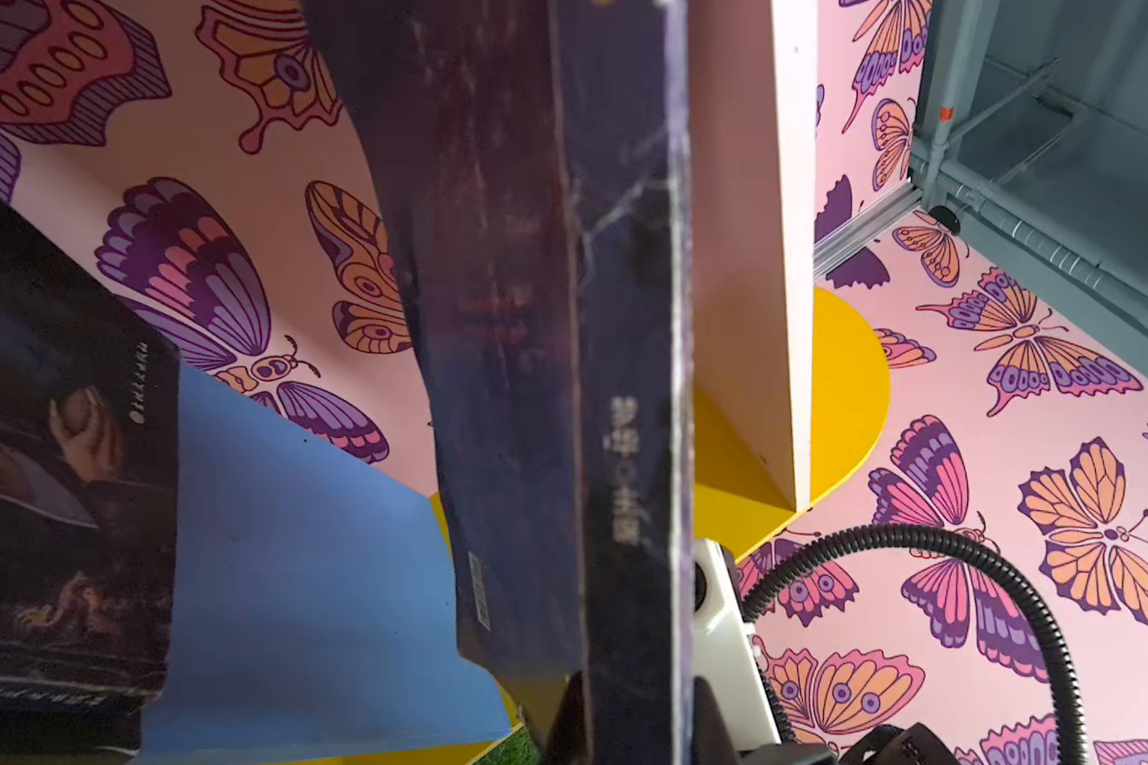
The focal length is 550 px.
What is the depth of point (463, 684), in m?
0.372
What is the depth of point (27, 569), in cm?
14.5
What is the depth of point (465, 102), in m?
0.095
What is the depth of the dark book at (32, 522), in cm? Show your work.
Actual span ≈ 15.2 cm
Edges: (32, 226), (32, 712)
Apparent span = 712 - 226 = 486 px
Distance from the camera = focal length * actual span / apparent span = 550 * 15.2 / 486 = 17.2 cm
